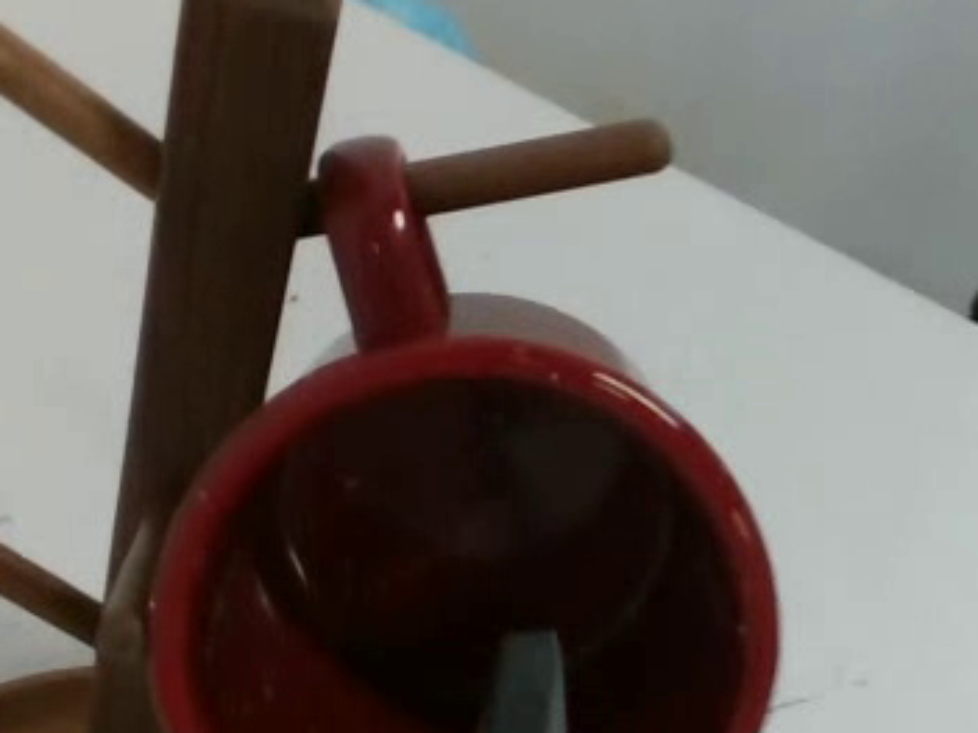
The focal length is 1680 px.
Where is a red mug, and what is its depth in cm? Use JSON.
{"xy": [469, 480], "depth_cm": 31.6}
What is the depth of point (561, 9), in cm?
116.2
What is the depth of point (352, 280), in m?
0.256
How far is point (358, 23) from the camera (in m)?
0.785
